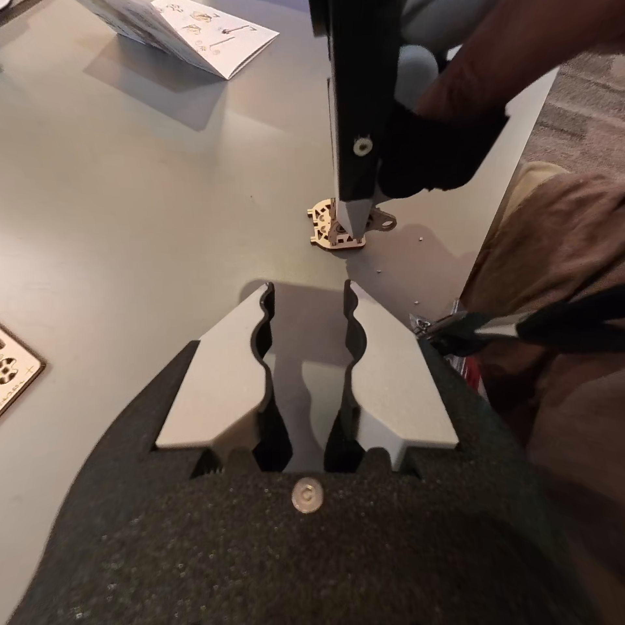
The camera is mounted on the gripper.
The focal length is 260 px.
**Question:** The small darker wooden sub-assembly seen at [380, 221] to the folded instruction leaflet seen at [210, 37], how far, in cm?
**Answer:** 30.1

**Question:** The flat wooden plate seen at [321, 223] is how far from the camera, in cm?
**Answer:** 19.9

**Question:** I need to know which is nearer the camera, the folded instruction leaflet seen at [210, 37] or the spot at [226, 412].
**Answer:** spot at [226, 412]

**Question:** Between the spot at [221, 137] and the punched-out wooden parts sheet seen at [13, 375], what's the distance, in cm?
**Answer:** 23.7

